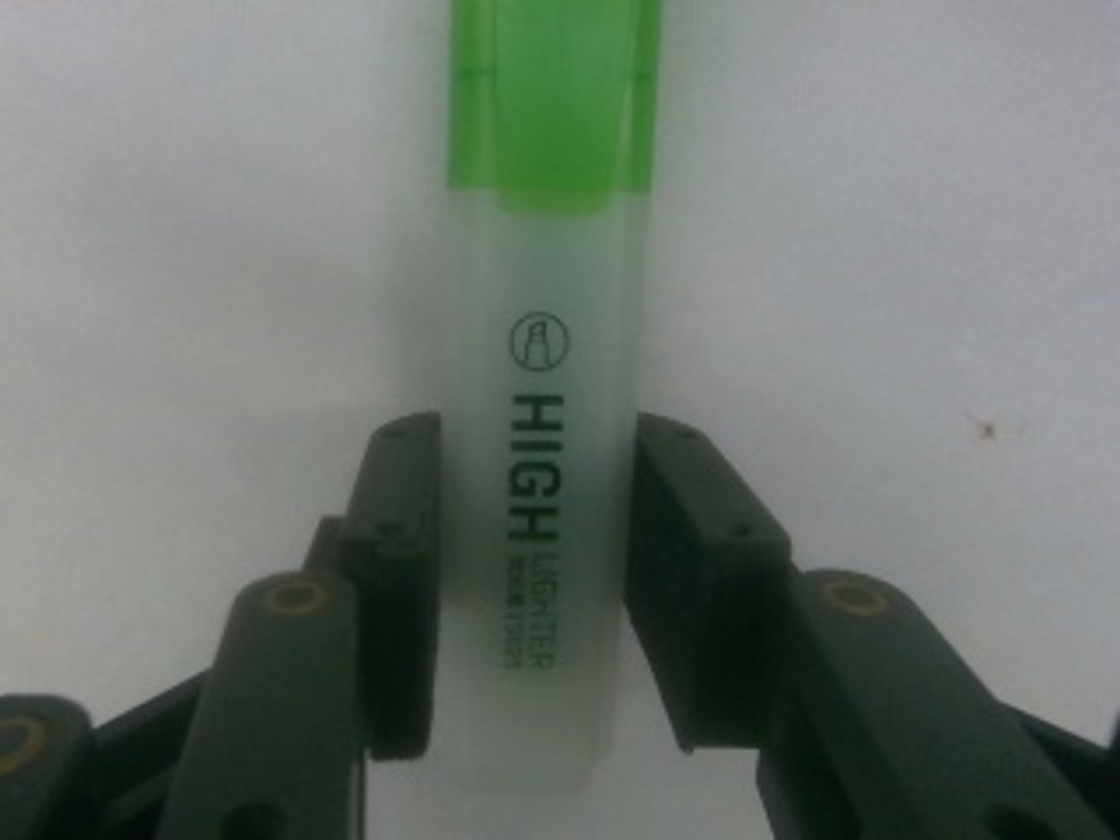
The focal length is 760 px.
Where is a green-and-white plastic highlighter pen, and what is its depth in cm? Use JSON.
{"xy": [554, 57], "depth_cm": 7.7}
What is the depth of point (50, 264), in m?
0.118
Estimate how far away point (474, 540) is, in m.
0.090
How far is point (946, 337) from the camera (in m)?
0.118
